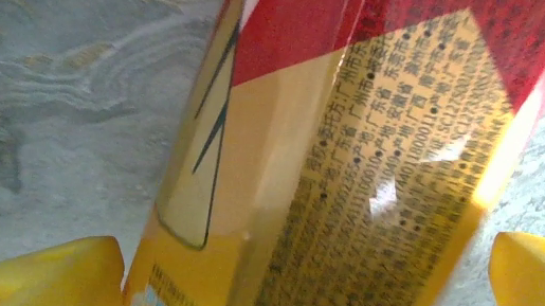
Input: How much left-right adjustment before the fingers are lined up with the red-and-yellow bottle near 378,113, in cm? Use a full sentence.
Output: The lateral move that lines the hand up with the red-and-yellow bottle near 378,113 is 1.1 cm right.
